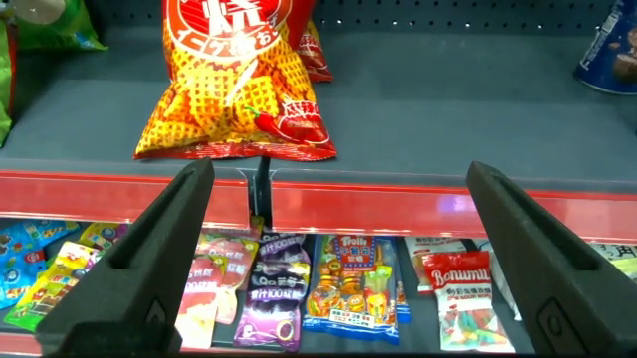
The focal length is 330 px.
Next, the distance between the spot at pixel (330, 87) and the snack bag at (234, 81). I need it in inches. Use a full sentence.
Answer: From the spot at pixel (330, 87) to the snack bag at (234, 81) it is 6 inches.
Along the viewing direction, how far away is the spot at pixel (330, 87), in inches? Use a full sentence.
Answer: Relative to the camera, the spot at pixel (330, 87) sits at a depth of 14 inches.
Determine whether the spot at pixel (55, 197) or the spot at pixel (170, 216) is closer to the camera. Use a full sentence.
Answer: Of the spot at pixel (55, 197) and the spot at pixel (170, 216), the lower depth value goes to the spot at pixel (170, 216).
